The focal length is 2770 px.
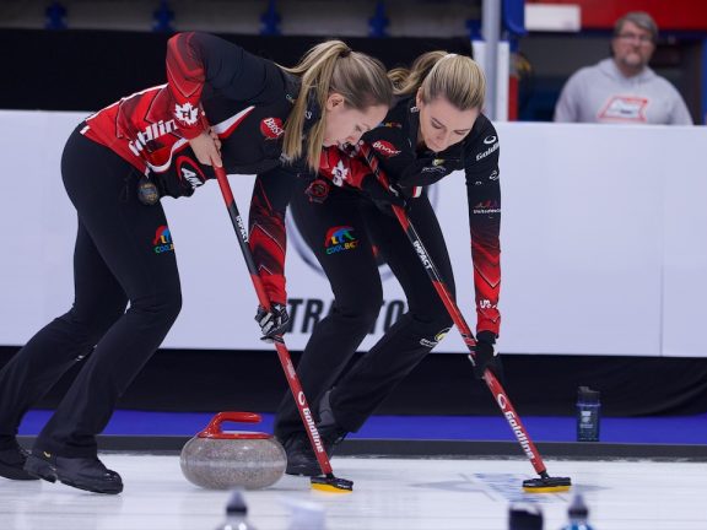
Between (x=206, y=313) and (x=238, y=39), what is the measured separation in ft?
9.84

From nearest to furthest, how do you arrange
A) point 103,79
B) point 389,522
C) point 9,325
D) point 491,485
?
point 389,522 → point 491,485 → point 9,325 → point 103,79

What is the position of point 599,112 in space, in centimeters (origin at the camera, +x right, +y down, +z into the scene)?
(118, -73, 1331)

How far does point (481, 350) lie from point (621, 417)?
3523mm

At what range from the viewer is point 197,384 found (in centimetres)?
1086

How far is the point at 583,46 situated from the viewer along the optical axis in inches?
937

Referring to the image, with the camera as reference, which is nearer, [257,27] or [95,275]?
[95,275]

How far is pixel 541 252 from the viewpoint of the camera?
10.9m

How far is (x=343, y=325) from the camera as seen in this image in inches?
319

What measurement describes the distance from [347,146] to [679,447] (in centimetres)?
217

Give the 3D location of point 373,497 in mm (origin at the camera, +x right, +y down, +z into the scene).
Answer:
(54, 620, 7391)

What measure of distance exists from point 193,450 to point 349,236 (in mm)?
980

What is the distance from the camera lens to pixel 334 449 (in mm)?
8650

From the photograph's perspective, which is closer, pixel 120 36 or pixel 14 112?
pixel 14 112

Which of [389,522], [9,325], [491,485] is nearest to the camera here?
[389,522]

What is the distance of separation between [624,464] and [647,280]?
2.00m

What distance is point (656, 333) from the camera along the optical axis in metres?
11.0

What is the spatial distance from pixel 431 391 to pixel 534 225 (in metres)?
0.78

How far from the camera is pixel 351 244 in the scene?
8024 millimetres

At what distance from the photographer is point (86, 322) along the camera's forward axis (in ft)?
24.2

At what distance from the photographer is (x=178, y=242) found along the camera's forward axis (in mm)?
10737

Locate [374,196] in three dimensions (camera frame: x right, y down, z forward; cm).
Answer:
(6, -20, 795)

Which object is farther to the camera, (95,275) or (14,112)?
(14,112)
